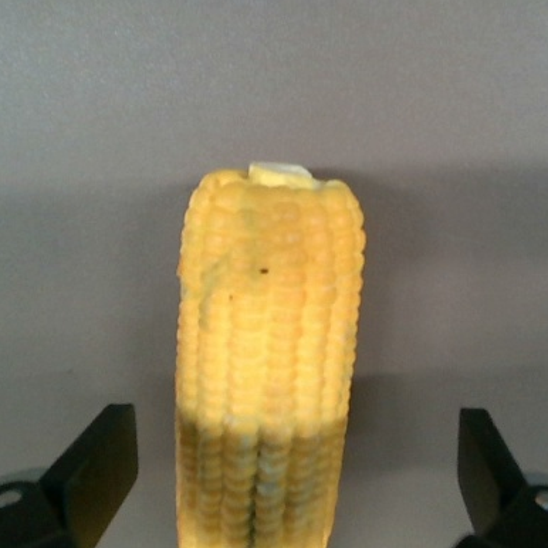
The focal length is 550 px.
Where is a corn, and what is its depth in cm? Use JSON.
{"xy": [273, 239], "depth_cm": 12.9}
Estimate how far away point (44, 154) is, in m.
0.17
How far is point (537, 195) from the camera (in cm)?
16.8
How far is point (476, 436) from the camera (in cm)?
13.1
